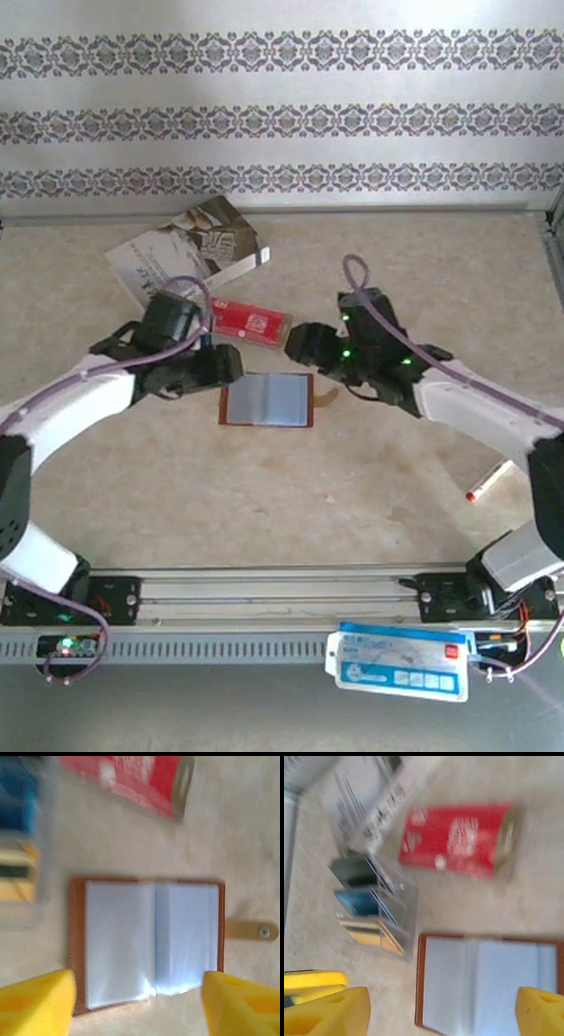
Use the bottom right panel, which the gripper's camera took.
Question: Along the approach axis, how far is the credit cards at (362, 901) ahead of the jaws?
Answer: 19.5 cm

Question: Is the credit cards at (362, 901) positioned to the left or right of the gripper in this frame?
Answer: left

